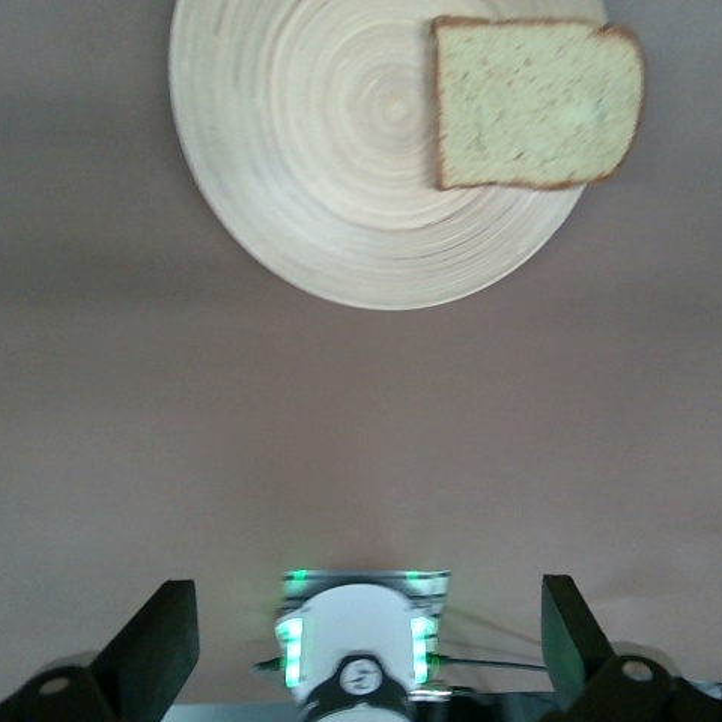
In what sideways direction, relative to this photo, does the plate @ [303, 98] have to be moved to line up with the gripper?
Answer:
right
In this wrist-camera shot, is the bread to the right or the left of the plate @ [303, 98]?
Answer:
right
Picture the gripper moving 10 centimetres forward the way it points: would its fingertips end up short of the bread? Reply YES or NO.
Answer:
YES.
